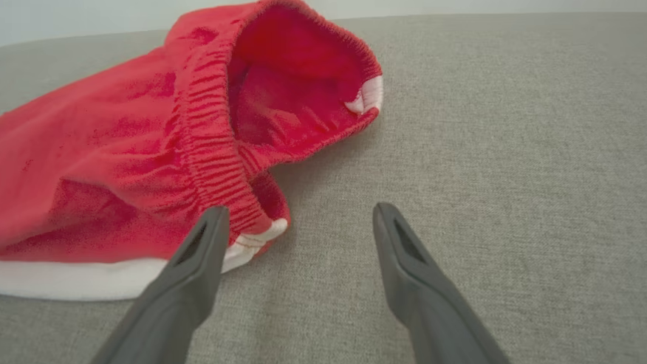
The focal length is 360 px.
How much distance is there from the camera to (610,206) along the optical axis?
0.546 ft

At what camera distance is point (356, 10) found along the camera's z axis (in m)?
0.581

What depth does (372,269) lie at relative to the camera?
157 millimetres

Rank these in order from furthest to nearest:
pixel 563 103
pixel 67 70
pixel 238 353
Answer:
pixel 67 70, pixel 563 103, pixel 238 353

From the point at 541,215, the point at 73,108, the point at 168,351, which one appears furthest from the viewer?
the point at 73,108

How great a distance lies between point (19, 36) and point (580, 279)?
3.294 feet

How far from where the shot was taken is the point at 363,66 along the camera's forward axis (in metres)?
0.218

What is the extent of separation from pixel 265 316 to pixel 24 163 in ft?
0.515

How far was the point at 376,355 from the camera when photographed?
132 millimetres

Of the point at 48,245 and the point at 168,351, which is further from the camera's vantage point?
the point at 48,245

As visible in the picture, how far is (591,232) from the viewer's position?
15.8cm

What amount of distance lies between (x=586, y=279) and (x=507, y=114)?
0.112m

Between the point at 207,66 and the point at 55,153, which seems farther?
the point at 55,153

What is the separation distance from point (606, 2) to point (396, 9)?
287 mm

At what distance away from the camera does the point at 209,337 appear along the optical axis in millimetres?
143

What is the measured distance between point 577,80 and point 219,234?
26.3 centimetres

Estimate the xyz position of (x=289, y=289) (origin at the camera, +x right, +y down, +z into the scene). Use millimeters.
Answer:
(-15, 47, 154)

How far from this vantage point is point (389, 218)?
0.102 metres

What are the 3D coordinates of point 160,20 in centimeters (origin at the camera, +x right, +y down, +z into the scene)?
(-29.2, -29.0, 65.2)

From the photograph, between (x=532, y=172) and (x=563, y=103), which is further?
(x=563, y=103)

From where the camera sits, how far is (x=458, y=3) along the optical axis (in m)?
0.547

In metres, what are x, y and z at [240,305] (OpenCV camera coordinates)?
(-0.036, 0.053, 0.151)

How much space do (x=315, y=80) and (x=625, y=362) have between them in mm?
199
